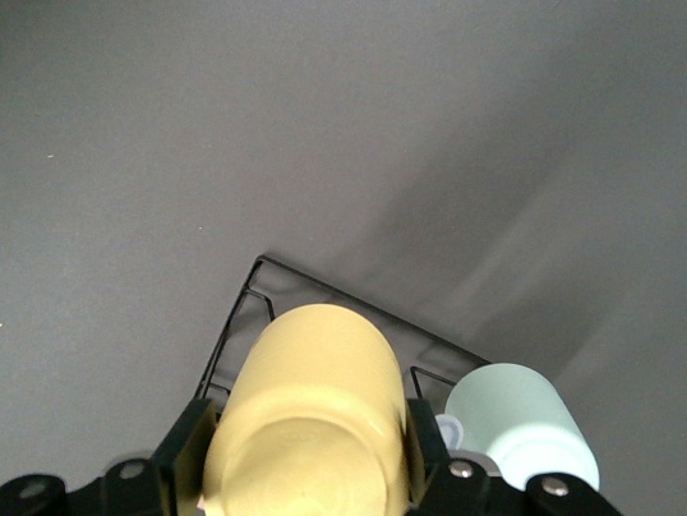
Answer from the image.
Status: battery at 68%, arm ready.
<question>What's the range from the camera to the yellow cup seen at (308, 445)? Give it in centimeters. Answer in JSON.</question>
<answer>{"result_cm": 13.0}</answer>
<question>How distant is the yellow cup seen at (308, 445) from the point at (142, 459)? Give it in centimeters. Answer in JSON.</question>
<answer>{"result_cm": 4.1}</answer>
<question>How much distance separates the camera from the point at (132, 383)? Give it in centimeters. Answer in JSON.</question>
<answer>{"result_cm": 37.0}</answer>
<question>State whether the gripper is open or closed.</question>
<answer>Open</answer>
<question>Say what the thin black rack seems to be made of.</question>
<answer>Metal wire</answer>
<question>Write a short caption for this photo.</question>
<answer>Cups by a black wire rack</answer>
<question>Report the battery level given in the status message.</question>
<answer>68%</answer>
